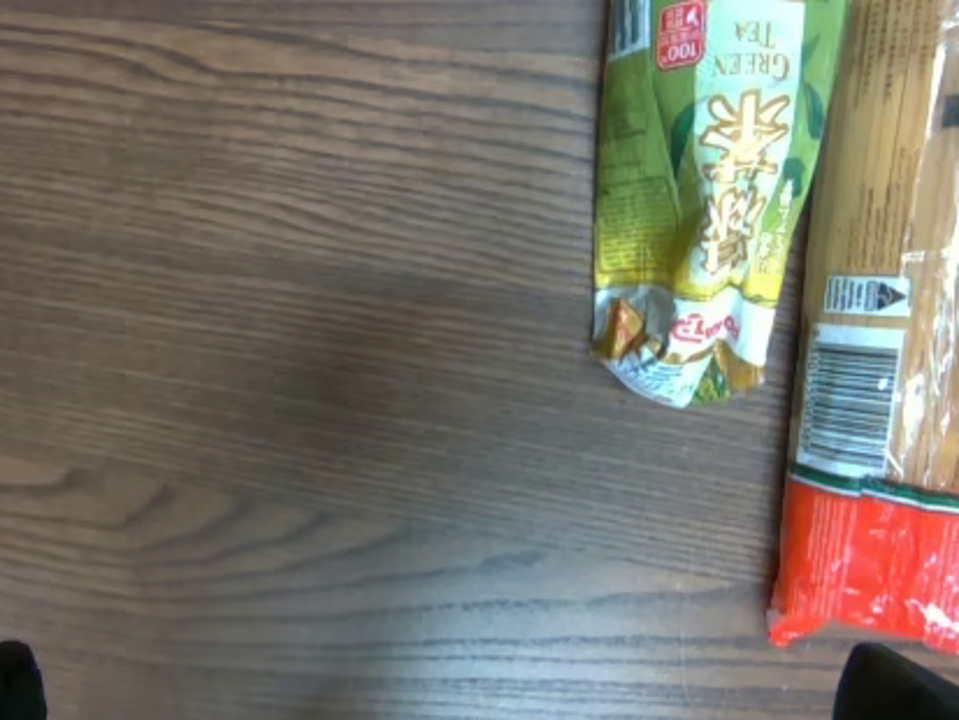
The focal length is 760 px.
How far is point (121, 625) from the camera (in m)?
0.312
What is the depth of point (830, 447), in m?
0.226
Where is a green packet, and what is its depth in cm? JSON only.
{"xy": [718, 66], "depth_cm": 18.6}
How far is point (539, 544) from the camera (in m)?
0.277
